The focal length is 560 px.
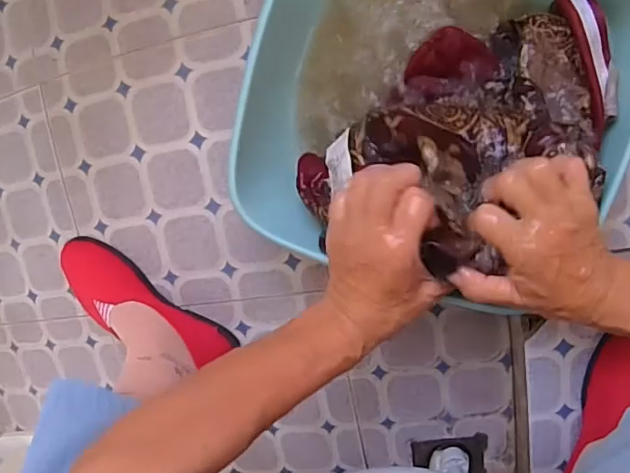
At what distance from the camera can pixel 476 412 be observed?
63.7 cm

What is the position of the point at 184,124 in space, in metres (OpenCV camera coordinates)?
(-0.142, -0.122, 0.588)

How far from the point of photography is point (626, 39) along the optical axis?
15.40 inches

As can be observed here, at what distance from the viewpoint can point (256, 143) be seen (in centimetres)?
48.2

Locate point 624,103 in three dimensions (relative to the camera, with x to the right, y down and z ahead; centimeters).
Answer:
(25.8, -11.5, 41.0)

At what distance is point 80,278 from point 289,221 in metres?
0.294

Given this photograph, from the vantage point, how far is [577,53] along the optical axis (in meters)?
0.406

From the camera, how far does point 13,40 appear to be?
583 mm

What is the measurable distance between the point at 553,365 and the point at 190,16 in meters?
0.501

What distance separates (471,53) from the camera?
47.3 centimetres

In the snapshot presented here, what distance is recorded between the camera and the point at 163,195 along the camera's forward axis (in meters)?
0.620

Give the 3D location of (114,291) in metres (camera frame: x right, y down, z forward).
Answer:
(-0.235, 0.062, 0.623)

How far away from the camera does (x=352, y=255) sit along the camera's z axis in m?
0.409

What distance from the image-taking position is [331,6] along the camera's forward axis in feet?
1.585
